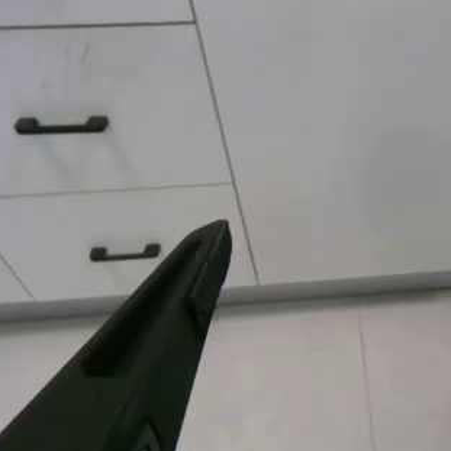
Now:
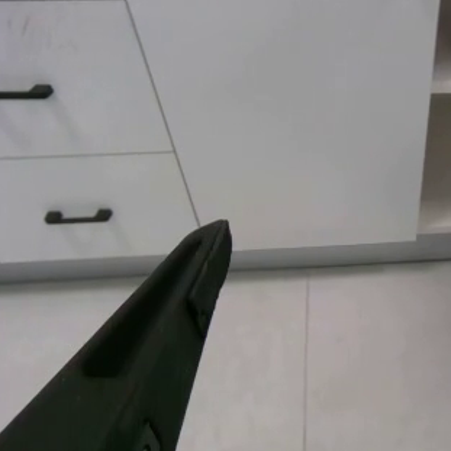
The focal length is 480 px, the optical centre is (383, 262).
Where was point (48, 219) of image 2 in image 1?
[92, 256]
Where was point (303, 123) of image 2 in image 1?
[374, 151]
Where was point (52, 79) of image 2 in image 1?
[109, 110]
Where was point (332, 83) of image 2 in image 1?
[409, 109]
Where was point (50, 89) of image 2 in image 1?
[105, 121]
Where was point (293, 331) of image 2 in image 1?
[351, 366]
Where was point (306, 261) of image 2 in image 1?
[357, 289]
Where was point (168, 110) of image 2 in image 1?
[232, 141]
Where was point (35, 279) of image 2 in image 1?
[70, 314]
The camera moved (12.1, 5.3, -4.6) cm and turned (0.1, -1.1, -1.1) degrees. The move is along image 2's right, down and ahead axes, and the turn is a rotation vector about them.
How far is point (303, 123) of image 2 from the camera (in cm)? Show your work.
In image 1: (374, 151)
Lens distortion: small
With the camera's turn undone = (374, 151) rotated by (-0.1, 1.1, 1.1) degrees = (385, 152)
Shift in x = 385 - 303 = 82 px
Pixels from centre = 385 - 383 = 2 px
Depth = (focal length × move right - pixels from centre × move ahead) / shift = (480 × 12.1 - 2 × (-4.6)) / 82 = (5808 - (-9.2)) / 82 = 5817.2 / 82 = 70.9 cm
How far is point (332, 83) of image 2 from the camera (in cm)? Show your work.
In image 1: (409, 109)
Lens distortion: small
With the camera's turn undone = (409, 109) rotated by (-0.1, 1.1, 1.1) degrees = (421, 110)
Shift in x = 421 - 332 = 89 px
Pixels from centre = 421 - 383 = 38 px
Depth = (focal length × move right - pixels from centre × move ahead) / shift = (480 × 12.1 - 38 × (-4.6)) / 89 = (5808 - (-174.8)) / 89 = 5982.8 / 89 = 67.2 cm
